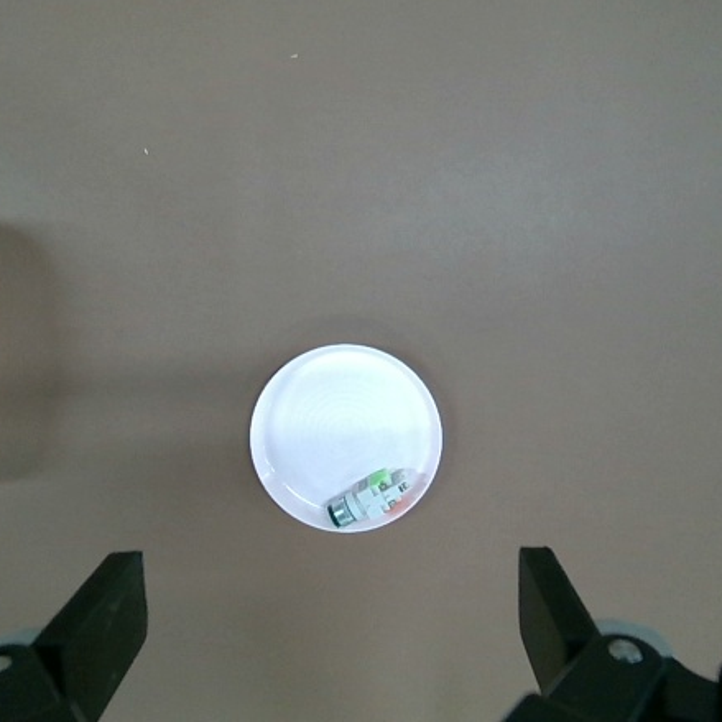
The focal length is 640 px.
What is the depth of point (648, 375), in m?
0.623
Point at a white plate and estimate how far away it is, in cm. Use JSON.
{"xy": [342, 413], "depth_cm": 62.6}
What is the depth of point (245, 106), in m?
0.604
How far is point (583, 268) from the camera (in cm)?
61.4
